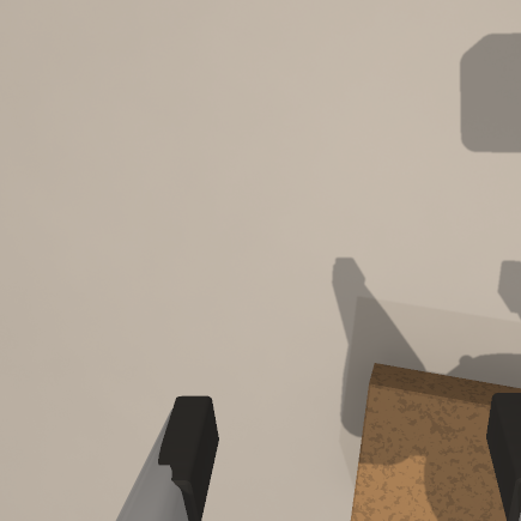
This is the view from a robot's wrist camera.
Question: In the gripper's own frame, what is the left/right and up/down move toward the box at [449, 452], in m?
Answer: 0.037 m to the right and 0.092 m down

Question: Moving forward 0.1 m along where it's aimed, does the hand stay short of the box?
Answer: No

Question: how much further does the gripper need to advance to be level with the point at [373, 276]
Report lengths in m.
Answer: Around 0.111 m

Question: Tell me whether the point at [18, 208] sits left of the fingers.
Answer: Yes

